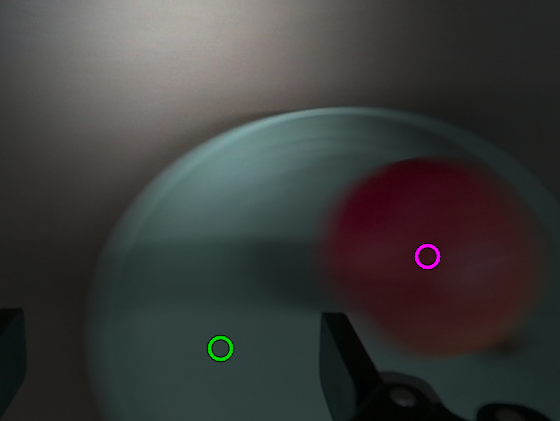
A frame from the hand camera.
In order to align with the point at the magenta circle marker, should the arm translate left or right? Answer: Right.
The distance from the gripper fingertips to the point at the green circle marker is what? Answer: 0.102 metres.
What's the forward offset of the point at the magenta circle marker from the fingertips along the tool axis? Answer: 0.018 metres.
